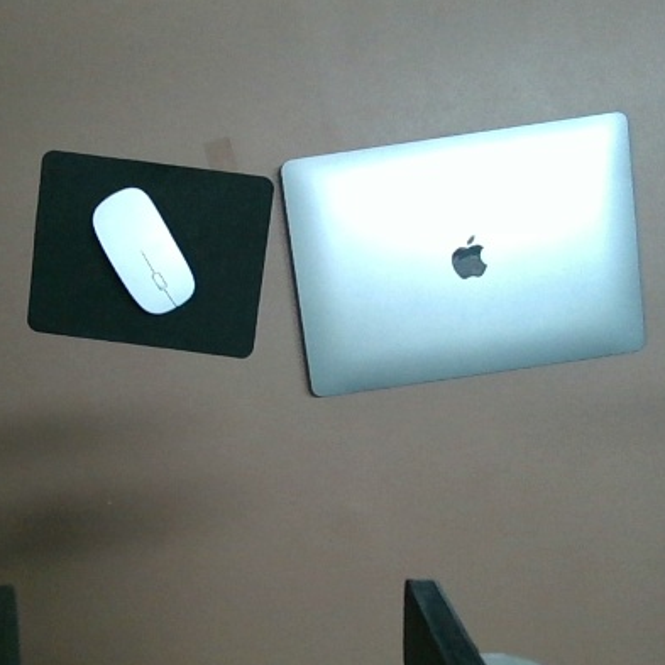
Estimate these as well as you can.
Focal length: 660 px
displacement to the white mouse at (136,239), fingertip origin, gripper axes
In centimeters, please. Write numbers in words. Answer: Left nine centimetres, up twelve centimetres, forward forty-one centimetres
